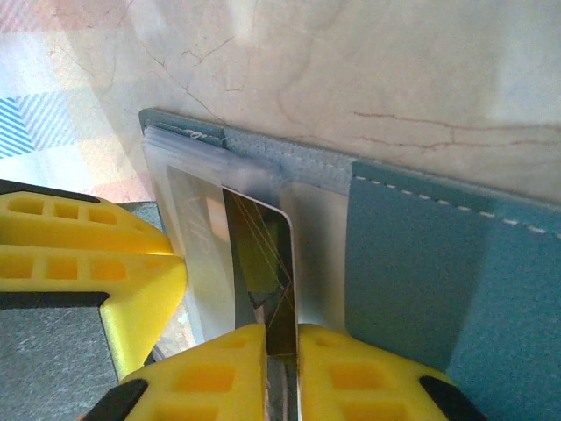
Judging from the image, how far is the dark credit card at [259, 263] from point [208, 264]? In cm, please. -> The distance is about 3 cm.
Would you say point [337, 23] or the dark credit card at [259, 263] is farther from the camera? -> The dark credit card at [259, 263], it's more distant.
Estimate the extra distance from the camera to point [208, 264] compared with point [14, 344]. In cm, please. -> 3 cm behind.
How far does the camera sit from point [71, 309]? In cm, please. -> Depth: 9 cm.
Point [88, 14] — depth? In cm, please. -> I'd say 15 cm.
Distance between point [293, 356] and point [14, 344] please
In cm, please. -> About 7 cm.
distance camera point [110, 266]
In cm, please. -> About 11 cm from the camera.
